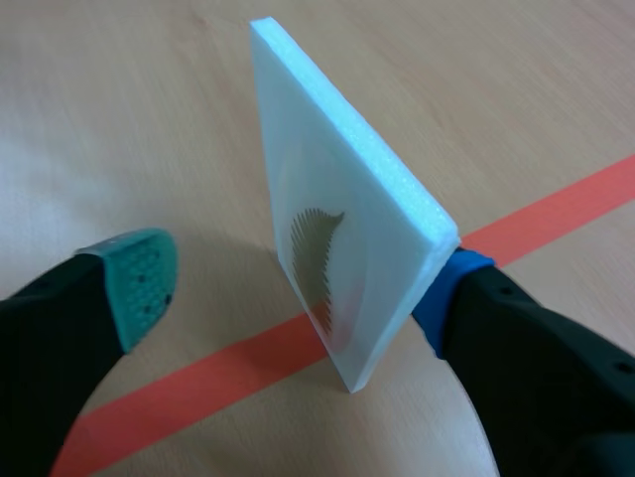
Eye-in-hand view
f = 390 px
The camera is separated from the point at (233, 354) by 15.9 cm.
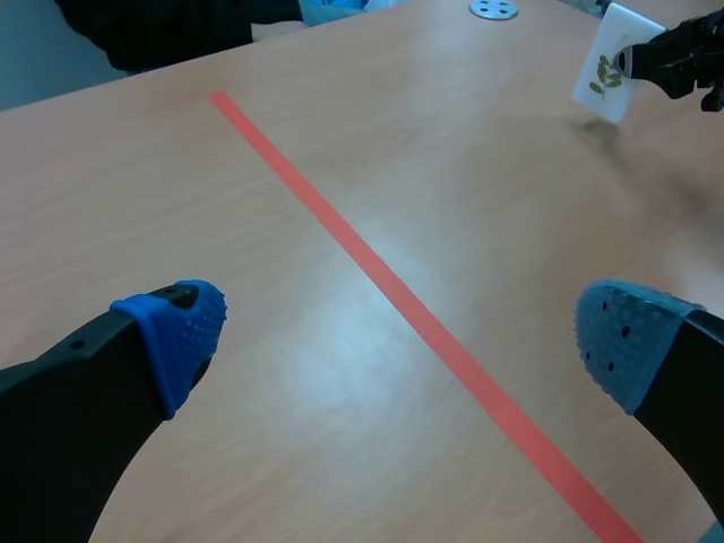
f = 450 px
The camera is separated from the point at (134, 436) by 8.3 cm.
